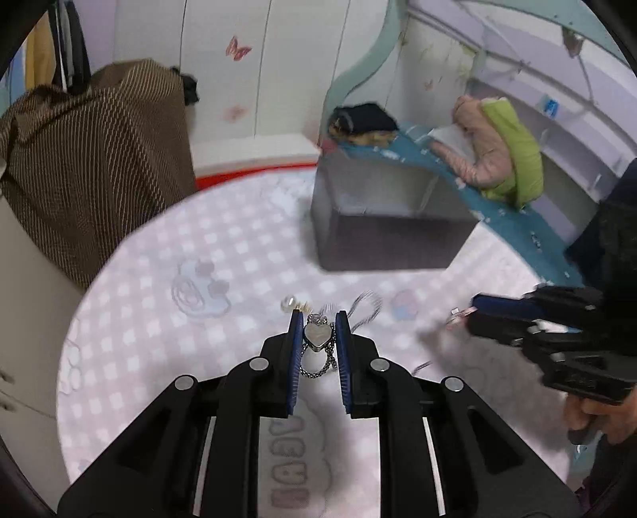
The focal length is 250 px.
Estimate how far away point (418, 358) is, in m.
0.167
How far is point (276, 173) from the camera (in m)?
0.313
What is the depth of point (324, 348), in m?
0.119
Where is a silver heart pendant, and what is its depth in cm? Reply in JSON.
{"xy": [317, 335], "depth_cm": 12.0}
